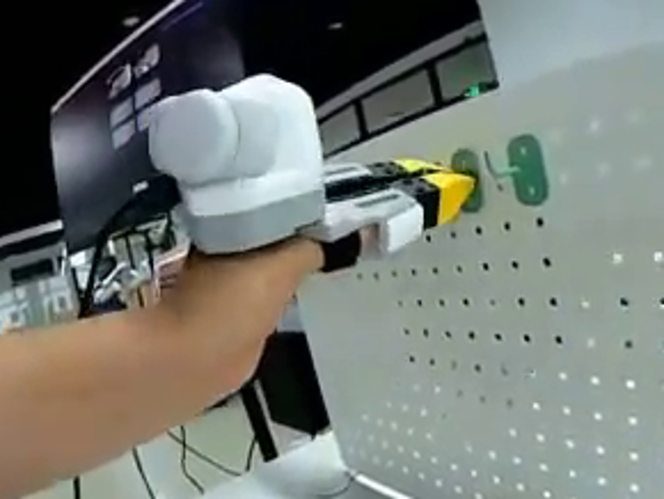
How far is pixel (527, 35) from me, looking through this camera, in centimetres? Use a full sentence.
The z-distance from the camera to pixel (527, 35) is 266.0 cm.

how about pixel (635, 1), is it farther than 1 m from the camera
Yes

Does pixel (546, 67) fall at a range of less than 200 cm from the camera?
No

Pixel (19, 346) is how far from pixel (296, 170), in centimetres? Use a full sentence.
Measured in 3D, the distance from pixel (296, 170) to pixel (19, 346) is 15.8 cm.

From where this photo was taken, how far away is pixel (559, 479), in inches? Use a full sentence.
The camera sees pixel (559, 479) at a depth of 11.6 in.

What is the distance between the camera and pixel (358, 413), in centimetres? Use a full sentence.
The camera sees pixel (358, 413) at a depth of 51.7 cm.

